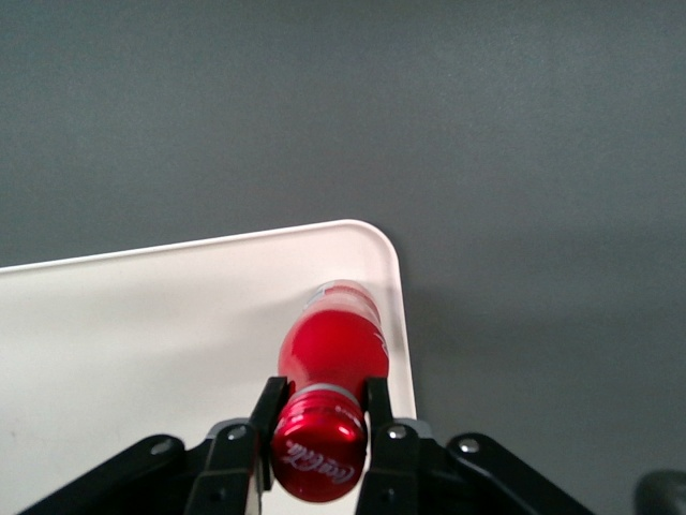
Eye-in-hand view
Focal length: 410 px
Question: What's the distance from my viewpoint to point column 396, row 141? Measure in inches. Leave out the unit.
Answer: 11.2

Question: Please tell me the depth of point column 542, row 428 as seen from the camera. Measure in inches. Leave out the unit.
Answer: 12.8

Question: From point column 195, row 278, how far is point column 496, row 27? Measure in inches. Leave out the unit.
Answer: 10.6

